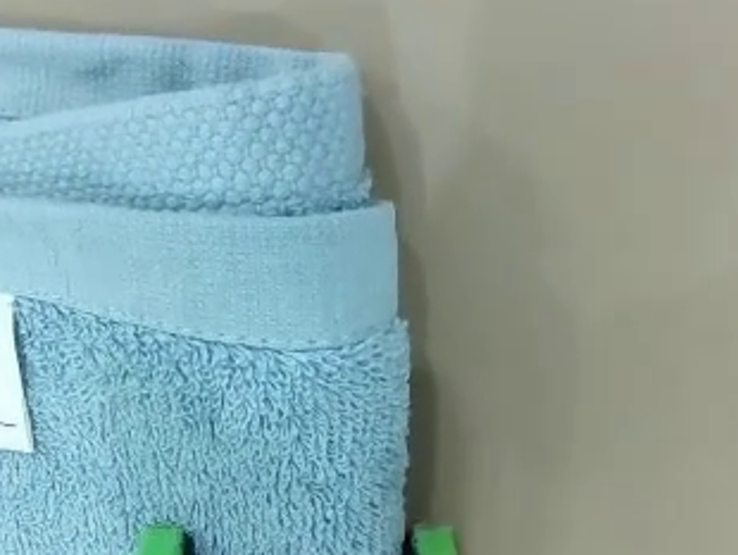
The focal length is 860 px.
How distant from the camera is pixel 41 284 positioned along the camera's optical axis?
134 millimetres

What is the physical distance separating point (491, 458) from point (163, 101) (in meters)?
0.08

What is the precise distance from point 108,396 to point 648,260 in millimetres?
93

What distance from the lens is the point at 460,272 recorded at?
14.8cm

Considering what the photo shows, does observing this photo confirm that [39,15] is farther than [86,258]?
Yes

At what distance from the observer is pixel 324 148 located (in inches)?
4.87

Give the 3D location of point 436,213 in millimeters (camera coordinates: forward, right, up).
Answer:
(146, 12, 11)

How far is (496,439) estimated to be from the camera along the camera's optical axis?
0.498 ft

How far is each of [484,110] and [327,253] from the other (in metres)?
0.04

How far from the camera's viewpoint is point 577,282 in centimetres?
14.5

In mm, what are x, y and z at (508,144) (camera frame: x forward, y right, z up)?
(142, 23, 22)

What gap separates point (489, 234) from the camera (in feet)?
0.48

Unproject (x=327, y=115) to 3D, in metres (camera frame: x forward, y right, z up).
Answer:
(0.123, -0.006, 0.023)

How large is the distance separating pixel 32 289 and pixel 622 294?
99 millimetres

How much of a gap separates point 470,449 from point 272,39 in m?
0.08

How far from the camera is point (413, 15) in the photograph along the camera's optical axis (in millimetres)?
141

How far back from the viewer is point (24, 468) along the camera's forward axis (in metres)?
0.14

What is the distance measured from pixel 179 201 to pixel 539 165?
5.9 cm

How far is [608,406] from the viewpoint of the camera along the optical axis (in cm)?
14.8
